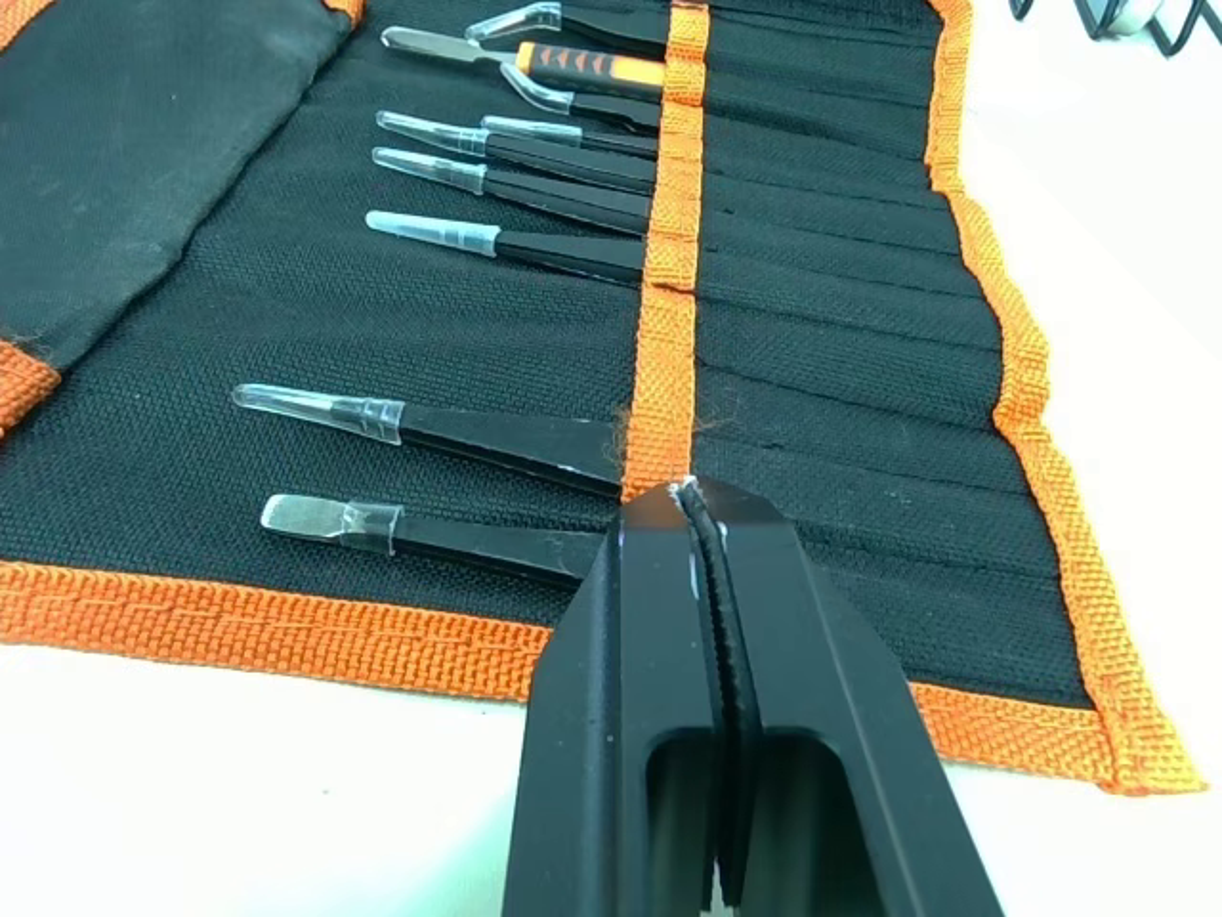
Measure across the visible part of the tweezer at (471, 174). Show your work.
Actual size ≈ 5.8 cm
Endpoints: (375, 150), (647, 218)
Size in pixels = √((647 − 375)² + (218 − 150)²) = 280 px
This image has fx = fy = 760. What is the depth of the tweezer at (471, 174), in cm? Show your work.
Depth = focal length × actual size / size in pixels = 760 × 5.8 / 280 = 15.7 cm
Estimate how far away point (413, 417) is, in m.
0.11
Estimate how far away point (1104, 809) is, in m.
0.09
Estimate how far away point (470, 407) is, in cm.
11.7
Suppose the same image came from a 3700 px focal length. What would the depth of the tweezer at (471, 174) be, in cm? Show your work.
Depth = focal length × actual size / size in pixels = 3700 × 5.8 / 280 = 76.6 cm
